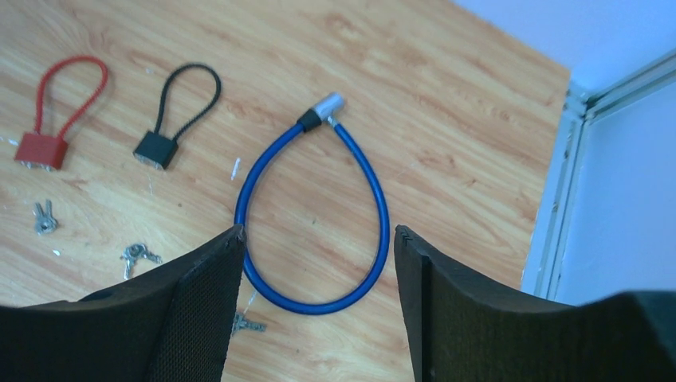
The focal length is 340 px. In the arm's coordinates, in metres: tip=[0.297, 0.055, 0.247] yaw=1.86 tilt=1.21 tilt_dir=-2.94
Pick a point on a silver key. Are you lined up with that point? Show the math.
Silver key: pixel (45, 222)
Where the gripper would land, going straight down: (278, 276)
Error right in the image: about -0.229 m
Error up in the image: about 0.045 m
Image right, in the arm's axes = (cos(yaw), sin(yaw)) = (cos(1.86), sin(1.86)) = (-0.285, 0.958)
Image up, in the arm's axes = (-sin(yaw), cos(yaw)) = (-0.958, -0.285)
Move = error right * image right + error up * image up = -0.229 * (-0.285, 0.958) + 0.045 * (-0.958, -0.285) = (0.022, -0.232) m
New position = tip + move = (0.297, 0.055) + (0.022, -0.232) = (0.319, -0.177) m
Distance to move = sqrt(0.022^2 + (-0.232)^2) = 0.233 m
Lined up (within 0.02 m)? 0.233 >= 0.02, so no
